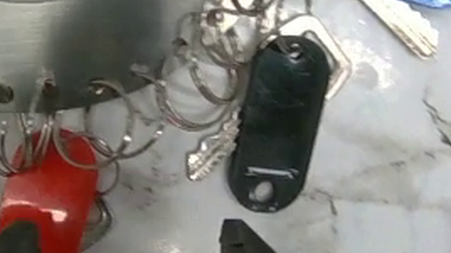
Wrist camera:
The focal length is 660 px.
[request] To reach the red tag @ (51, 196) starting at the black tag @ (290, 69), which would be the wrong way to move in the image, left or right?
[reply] Right.
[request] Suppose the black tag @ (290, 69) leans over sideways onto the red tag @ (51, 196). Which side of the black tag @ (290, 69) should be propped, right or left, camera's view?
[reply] Left.
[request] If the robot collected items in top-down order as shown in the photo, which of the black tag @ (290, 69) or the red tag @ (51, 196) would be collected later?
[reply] The red tag.
